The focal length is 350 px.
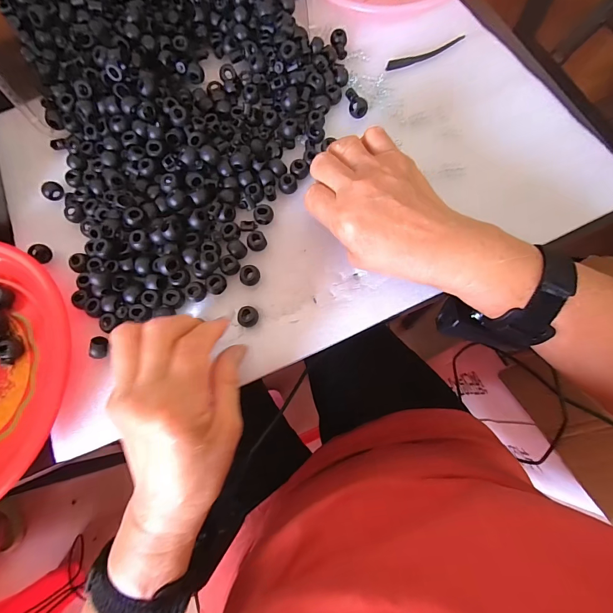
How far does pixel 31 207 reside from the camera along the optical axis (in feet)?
1.103

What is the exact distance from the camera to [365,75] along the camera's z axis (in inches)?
13.78

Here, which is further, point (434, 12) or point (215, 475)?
point (434, 12)

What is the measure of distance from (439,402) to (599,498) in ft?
0.730

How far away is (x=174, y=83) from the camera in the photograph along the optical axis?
13.76 inches

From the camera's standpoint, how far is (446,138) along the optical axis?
327 mm

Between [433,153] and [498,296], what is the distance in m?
0.163

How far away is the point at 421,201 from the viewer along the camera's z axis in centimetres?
24.4

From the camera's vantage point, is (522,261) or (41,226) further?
(41,226)

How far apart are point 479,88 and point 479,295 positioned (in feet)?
0.754

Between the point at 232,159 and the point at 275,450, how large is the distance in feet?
1.169

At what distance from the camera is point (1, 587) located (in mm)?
907

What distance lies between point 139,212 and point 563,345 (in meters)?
0.350

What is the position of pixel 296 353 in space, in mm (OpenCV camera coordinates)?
(-9, 39, 288)

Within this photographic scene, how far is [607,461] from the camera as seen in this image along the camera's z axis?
0.408 metres

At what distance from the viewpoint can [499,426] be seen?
0.686 metres

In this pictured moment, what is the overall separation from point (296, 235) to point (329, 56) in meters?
0.196

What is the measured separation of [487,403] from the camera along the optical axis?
69.2cm

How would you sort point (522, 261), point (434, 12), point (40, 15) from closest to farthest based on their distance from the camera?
point (522, 261) → point (40, 15) → point (434, 12)

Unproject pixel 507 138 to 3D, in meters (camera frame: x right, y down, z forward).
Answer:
(0.186, -0.156, 0.321)

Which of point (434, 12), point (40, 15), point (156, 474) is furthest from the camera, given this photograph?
point (434, 12)

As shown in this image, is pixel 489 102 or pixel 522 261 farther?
pixel 489 102

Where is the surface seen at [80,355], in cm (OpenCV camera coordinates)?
(-18.1, 3.9, 27.7)
